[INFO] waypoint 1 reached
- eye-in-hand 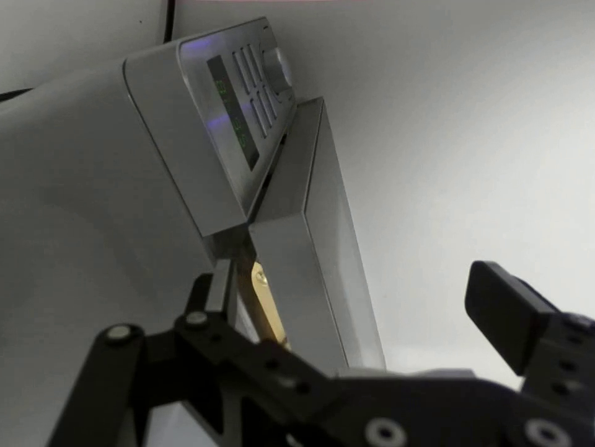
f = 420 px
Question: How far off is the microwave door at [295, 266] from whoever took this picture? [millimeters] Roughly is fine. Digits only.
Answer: 194

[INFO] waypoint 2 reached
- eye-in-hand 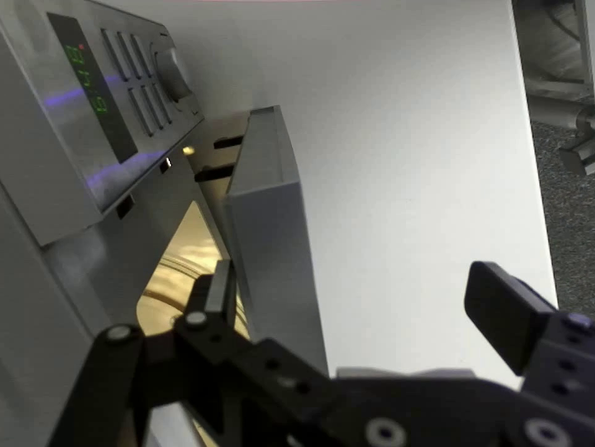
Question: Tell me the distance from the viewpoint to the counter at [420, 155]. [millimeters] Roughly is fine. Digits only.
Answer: 396

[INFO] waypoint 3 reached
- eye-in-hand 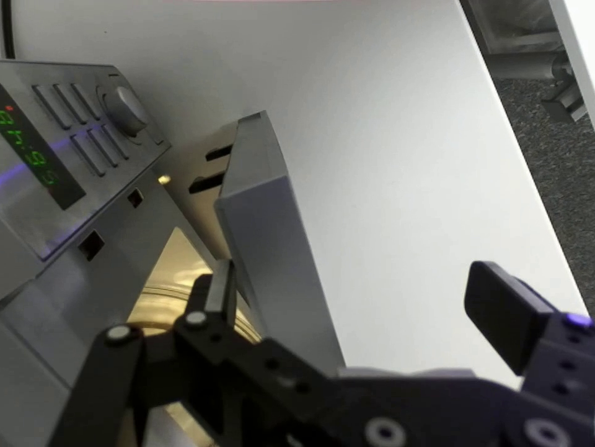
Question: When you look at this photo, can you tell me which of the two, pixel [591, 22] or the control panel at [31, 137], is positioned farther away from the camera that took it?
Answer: pixel [591, 22]

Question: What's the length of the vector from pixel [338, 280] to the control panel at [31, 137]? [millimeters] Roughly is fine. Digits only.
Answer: 323

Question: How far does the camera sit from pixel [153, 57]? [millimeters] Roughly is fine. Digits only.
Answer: 347

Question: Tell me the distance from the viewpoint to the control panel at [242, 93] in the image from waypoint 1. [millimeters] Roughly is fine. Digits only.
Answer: 229

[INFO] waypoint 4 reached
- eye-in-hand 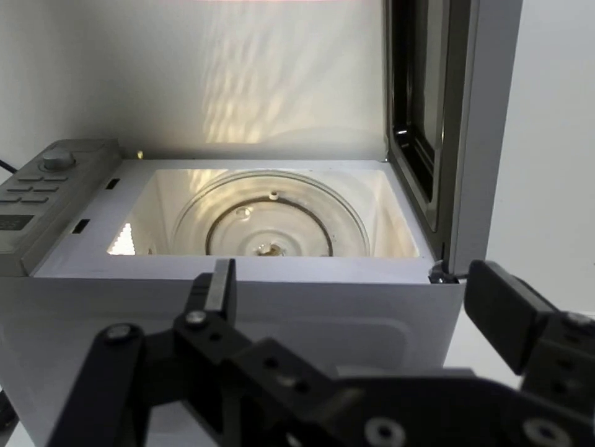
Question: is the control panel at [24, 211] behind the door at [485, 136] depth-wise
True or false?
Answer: true

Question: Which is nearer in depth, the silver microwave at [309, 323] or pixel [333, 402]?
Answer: pixel [333, 402]

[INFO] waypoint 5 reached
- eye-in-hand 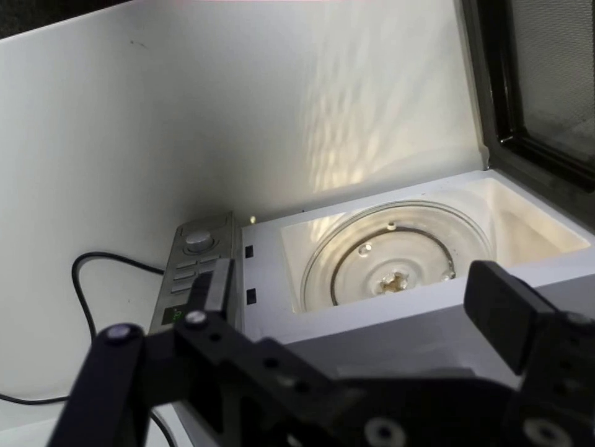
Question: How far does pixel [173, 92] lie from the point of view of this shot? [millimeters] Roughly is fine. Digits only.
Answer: 500

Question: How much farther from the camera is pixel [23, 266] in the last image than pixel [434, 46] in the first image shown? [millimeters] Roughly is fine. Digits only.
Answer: 195

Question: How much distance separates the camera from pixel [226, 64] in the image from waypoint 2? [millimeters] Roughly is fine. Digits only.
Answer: 353

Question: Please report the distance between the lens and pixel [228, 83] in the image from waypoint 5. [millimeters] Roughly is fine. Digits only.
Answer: 504

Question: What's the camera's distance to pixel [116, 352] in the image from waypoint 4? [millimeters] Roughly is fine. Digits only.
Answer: 99

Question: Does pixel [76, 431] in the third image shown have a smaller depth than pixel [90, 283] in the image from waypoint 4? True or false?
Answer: true

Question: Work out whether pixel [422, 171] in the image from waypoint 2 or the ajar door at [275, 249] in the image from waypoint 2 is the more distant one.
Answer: pixel [422, 171] in the image from waypoint 2

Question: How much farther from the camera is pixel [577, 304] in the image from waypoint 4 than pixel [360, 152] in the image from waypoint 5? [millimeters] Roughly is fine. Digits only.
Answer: 143

